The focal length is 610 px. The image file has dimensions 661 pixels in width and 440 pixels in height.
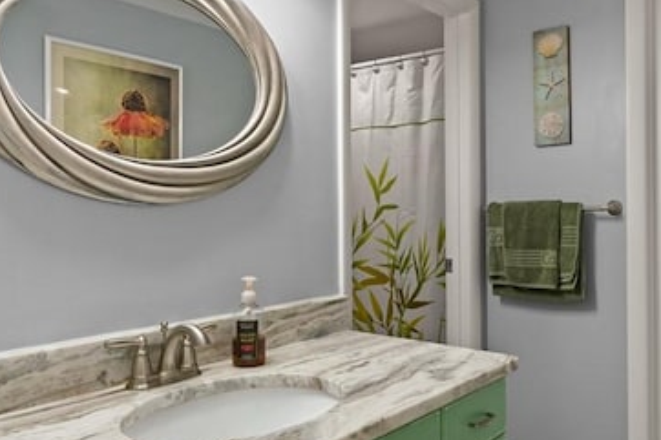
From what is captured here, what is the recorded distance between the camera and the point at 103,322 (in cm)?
132

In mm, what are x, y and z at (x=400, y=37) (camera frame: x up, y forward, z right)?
(944, 3165, 373)

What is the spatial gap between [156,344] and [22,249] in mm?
323

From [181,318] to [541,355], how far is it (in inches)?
57.3

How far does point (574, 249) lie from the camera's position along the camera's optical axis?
2.10 metres

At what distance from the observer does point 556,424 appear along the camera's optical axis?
7.33ft

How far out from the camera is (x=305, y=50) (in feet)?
5.72

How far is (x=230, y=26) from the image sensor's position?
5.04 feet

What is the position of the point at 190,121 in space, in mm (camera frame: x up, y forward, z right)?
(226, 1475, -315)

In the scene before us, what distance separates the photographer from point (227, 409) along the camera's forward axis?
4.38 feet

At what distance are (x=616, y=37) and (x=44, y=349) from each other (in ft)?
6.54

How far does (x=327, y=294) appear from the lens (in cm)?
180

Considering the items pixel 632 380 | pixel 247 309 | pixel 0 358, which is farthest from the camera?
pixel 632 380

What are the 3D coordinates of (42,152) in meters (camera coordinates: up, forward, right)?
(0.12, 1.23, -0.53)

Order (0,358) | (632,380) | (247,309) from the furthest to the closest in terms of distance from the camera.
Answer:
(632,380) > (247,309) > (0,358)

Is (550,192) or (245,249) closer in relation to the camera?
(245,249)

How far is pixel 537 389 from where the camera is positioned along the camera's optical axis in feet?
7.50

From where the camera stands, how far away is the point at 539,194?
2.27 m

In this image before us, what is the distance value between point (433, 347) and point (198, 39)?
0.95 meters

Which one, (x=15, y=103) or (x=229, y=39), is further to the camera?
(x=229, y=39)

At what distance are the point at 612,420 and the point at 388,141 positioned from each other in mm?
1591

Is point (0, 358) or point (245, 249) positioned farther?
point (245, 249)

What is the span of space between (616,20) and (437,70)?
856 millimetres
